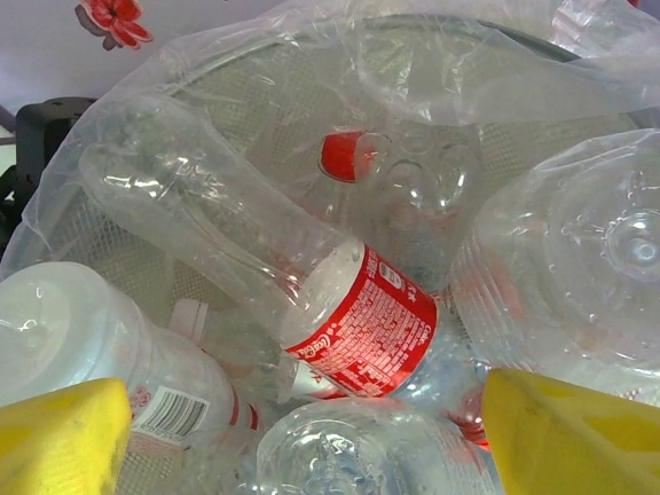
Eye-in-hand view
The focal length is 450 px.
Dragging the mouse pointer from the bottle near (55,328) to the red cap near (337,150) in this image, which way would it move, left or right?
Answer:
Right
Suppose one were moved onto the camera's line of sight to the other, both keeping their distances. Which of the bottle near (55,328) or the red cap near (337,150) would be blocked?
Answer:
The red cap
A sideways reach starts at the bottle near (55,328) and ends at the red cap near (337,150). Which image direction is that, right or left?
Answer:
Right
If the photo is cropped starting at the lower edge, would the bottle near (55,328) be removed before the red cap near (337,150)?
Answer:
Yes
